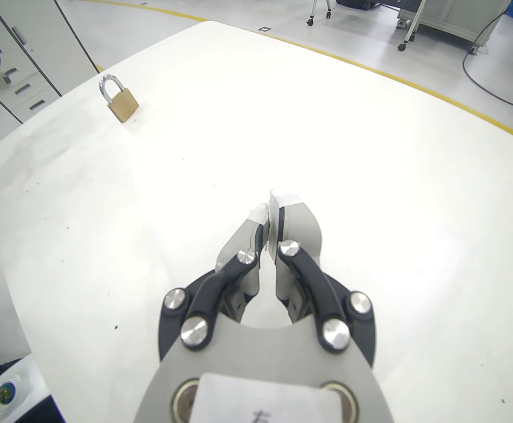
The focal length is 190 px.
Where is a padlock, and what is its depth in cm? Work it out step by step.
Pixel: (119, 102)
Endpoints: (107, 104), (128, 88)
Size in pixels = sqrt((128 - 107)^2 + (104 - 88)^2) = 26 px
True size: about 4.1 cm
Distance from the camera = focal length * true size / size in pixels = 190 * 4.1 / 26 = 30.0 cm
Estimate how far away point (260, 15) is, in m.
2.328
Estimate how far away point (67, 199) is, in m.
0.234
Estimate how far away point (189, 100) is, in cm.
31.8
